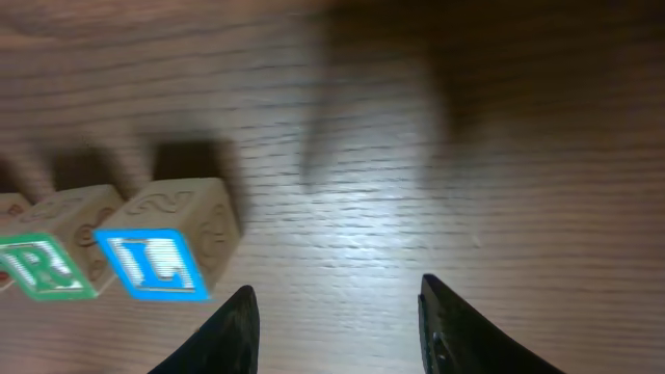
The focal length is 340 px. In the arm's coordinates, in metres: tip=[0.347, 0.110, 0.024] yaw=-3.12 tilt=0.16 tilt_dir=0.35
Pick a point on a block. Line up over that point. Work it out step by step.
Block: at (169, 237)
Spot straight below the gripper: (343, 235)
Error right in the picture ≈ -0.048 m
Error up in the picture ≈ 0.016 m
Picture right, in the arm's axes = (cos(yaw), sin(yaw)) = (cos(-3.12), sin(-3.12)) = (-1.000, -0.022)
Picture up, in the arm's axes = (-sin(yaw), cos(yaw)) = (0.022, -1.000)
Move = error right × picture right + error up × picture up = -0.048 × (-1.000, -0.022) + 0.016 × (0.022, -1.000) = (0.048, -0.015) m
Goal = tip + move = (0.347, 0.110) + (0.048, -0.015) = (0.395, 0.095) m
Distance to move = √(0.048² + (-0.015)²) = 0.050 m
Lined up before moving (within 0.02 m)? 0.050 ≥ 0.02, so no
